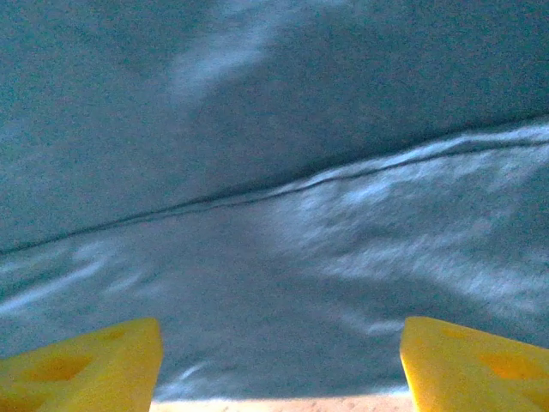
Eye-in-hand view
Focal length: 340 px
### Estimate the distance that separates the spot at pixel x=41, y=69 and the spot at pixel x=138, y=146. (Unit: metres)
0.058 metres

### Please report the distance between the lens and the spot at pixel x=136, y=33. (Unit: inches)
5.5 inches

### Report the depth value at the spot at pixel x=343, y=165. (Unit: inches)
5.5 inches

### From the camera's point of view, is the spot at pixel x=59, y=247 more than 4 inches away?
Yes

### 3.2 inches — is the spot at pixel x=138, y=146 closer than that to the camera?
No

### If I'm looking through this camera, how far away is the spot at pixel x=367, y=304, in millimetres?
161 millimetres

